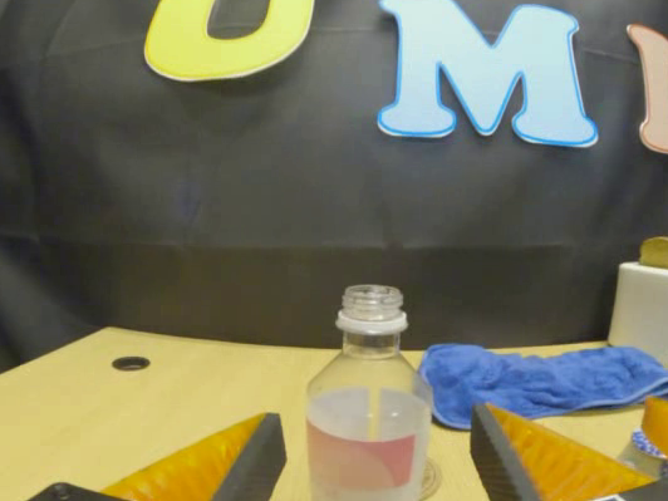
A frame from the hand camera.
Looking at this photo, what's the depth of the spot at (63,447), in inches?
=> 10.4
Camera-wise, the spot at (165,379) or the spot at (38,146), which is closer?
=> spot at (165,379)
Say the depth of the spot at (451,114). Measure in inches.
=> 20.8
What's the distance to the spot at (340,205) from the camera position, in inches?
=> 21.9
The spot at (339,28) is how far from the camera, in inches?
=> 20.8
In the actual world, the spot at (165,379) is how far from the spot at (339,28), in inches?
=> 24.0
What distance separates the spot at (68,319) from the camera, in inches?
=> 23.4
